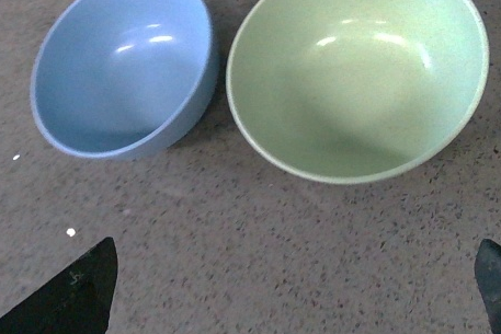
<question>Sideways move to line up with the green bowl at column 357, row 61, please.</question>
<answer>right by 0.059 m</answer>
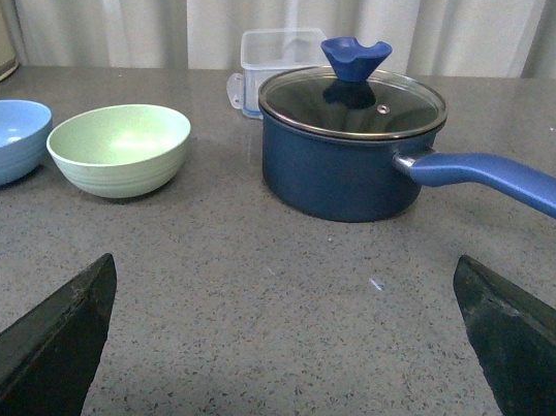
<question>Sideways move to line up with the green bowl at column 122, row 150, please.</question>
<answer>left by 0.140 m</answer>
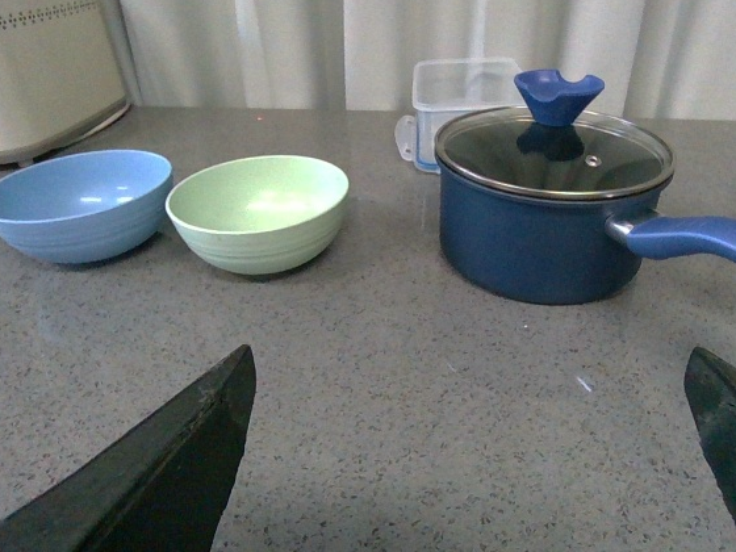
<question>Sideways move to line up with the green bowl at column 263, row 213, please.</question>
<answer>left by 0.140 m</answer>
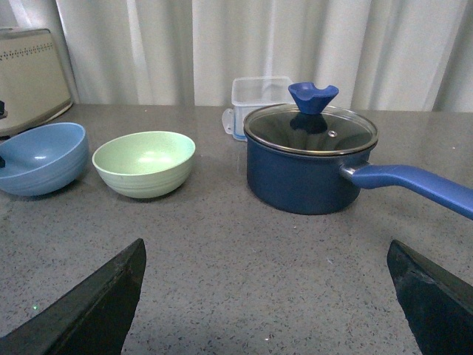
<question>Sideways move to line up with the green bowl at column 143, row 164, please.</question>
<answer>left by 0.150 m</answer>
